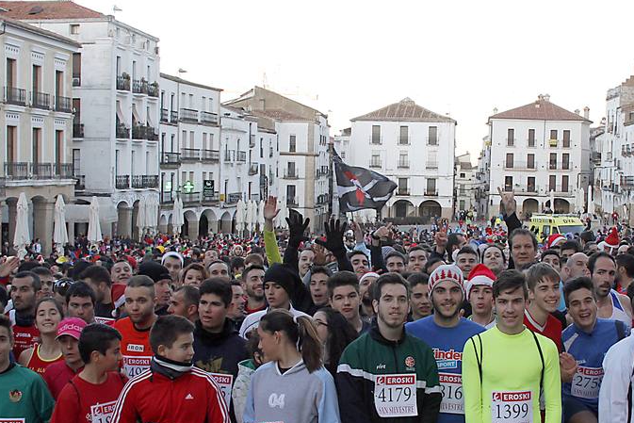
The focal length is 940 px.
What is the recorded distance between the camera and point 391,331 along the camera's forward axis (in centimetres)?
522

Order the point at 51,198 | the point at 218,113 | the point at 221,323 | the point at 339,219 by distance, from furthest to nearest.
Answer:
the point at 218,113 > the point at 51,198 > the point at 339,219 > the point at 221,323

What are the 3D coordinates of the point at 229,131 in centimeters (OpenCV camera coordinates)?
(-638, -586, 7053)

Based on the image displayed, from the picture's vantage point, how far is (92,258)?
20.0m

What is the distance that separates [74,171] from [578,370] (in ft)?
158

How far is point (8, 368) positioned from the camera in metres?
5.61

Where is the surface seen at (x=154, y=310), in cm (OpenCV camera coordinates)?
(-127, 79, 753)

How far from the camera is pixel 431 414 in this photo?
5238 mm

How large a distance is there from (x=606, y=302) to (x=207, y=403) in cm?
323

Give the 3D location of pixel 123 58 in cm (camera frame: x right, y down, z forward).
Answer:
(-1069, -847, 5417)

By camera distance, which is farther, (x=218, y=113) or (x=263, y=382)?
(x=218, y=113)

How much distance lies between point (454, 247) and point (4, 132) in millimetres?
32554

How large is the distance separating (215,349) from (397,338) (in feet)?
4.56

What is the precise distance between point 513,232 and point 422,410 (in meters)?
5.12

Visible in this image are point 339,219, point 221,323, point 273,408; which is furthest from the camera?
point 339,219

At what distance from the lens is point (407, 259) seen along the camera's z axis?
1129cm

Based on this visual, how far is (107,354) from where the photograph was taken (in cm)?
542

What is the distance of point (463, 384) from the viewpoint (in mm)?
5280

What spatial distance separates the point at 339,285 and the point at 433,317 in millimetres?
1025

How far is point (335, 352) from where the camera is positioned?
6051 millimetres

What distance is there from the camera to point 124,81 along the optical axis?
177 ft

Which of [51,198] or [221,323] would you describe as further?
[51,198]
